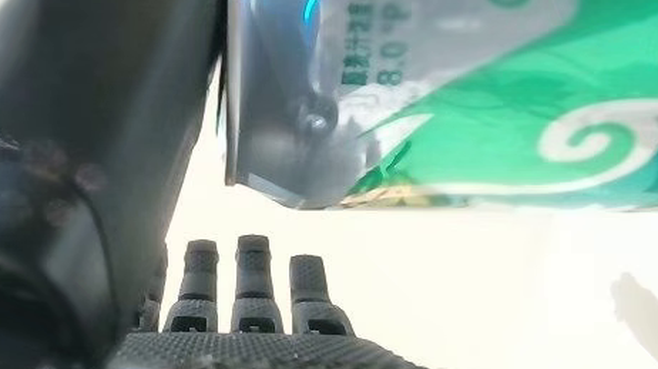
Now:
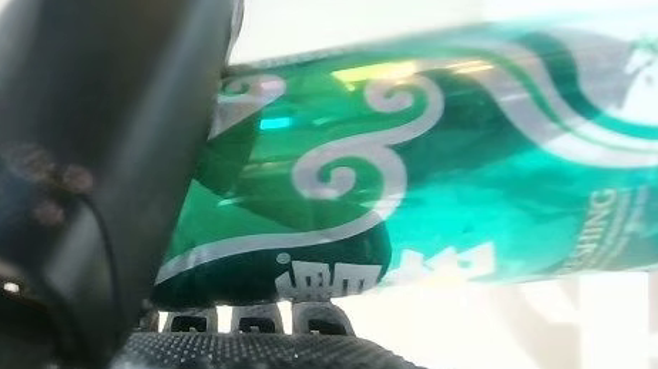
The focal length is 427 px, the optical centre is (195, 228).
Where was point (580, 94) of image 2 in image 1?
out of view
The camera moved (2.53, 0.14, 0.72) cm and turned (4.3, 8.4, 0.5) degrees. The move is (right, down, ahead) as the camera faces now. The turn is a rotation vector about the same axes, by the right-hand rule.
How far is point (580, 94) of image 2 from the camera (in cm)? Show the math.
Match in image 1: out of view, so can't triangulate
Estimated depth ≈ 8.3 cm
